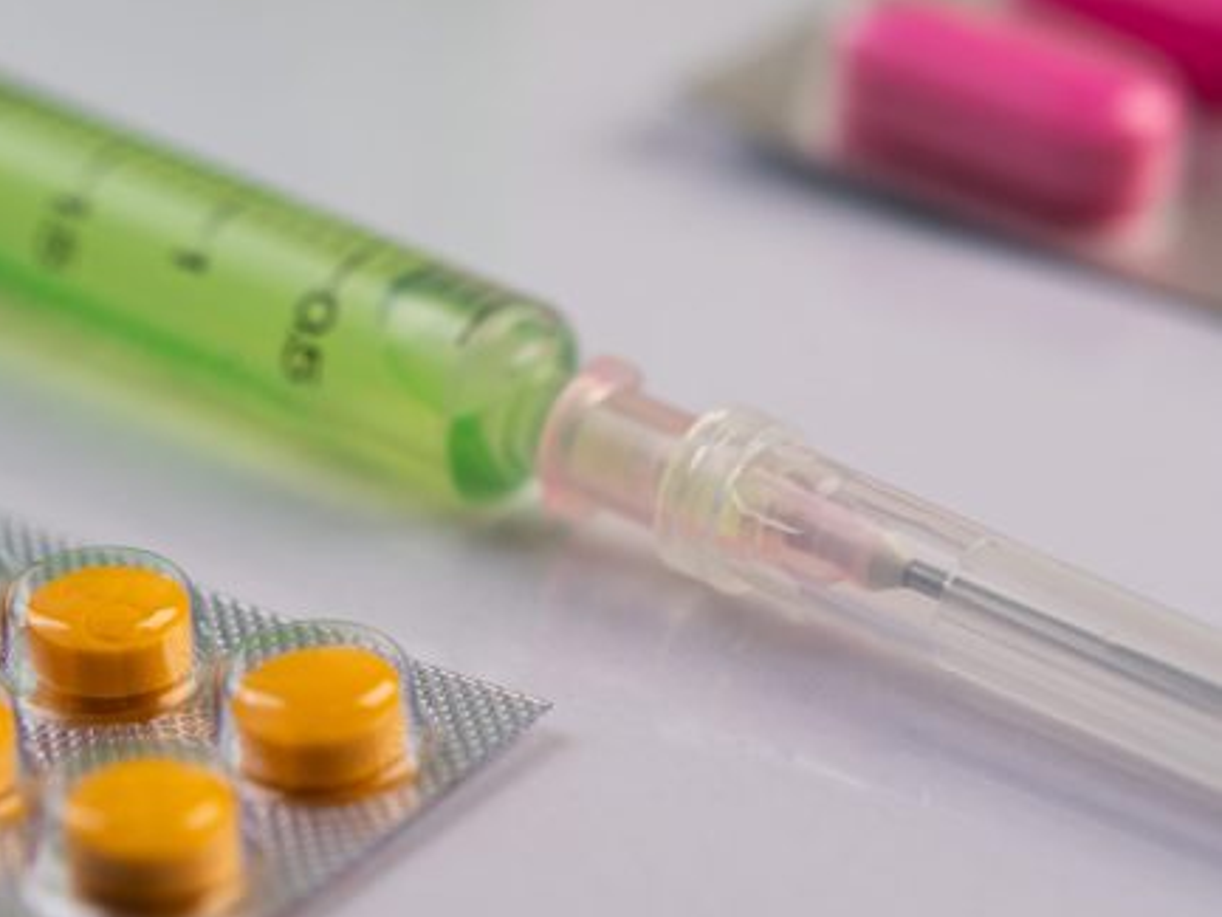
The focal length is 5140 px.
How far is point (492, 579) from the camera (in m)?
0.22
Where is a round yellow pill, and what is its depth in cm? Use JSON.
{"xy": [323, 720], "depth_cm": 20.3}
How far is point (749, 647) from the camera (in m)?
0.22
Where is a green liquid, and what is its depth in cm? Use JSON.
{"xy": [224, 283], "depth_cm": 23.2}
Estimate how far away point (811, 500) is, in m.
0.21
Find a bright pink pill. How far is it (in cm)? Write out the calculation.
Location: (1008, 108)
Opposite edges: (839, 57), (1175, 159)
Size in pixels = √((1175 - 839)² + (159 - 57)²) = 351 px
True size ≈ 1.7 cm
Distance from the camera = focal length · true size / size in pixels = 5140 · 1.7 / 351 = 24.9 cm
